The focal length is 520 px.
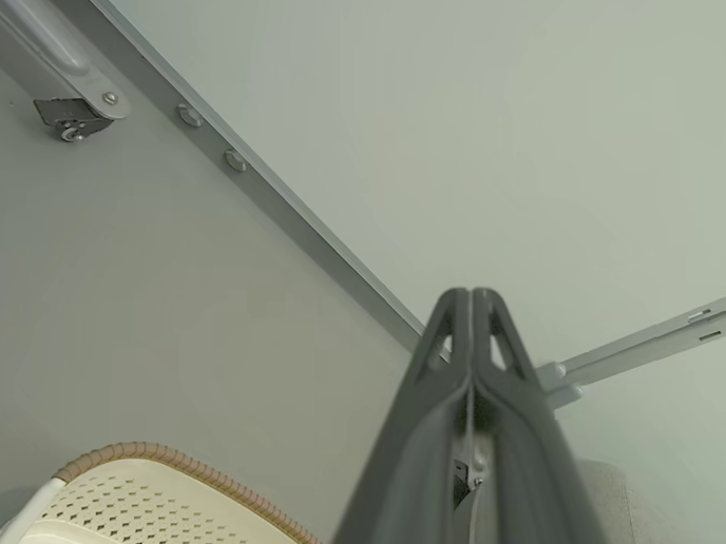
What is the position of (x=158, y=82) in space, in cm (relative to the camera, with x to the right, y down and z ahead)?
(-26.0, -24.6, 72.0)

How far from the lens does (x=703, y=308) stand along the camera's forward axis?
0.714 m

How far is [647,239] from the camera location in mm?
664

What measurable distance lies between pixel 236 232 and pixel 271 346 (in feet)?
0.544

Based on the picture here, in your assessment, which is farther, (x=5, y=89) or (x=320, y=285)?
(x=320, y=285)

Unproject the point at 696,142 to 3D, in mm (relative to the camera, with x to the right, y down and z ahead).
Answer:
(404, -159, 570)

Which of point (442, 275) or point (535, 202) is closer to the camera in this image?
point (535, 202)

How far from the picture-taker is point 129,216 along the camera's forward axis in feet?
2.080

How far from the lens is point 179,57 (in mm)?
668

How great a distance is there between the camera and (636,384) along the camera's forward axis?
830mm

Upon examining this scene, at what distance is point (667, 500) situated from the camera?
1007 mm

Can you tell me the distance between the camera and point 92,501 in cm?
40.3

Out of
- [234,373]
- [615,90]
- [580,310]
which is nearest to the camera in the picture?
[615,90]

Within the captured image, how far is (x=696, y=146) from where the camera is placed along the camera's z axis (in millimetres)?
571

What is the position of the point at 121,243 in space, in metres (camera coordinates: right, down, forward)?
(-0.258, -0.032, 0.613)

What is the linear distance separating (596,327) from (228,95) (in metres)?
0.627

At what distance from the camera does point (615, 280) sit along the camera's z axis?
2.352ft

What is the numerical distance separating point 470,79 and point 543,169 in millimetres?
148

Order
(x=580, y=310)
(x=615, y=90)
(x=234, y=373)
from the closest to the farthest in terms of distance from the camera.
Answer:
(x=615, y=90) < (x=234, y=373) < (x=580, y=310)

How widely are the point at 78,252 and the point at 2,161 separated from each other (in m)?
0.109

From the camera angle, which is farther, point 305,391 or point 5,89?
point 305,391

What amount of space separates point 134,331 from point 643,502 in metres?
0.617

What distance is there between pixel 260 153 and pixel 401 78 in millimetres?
224
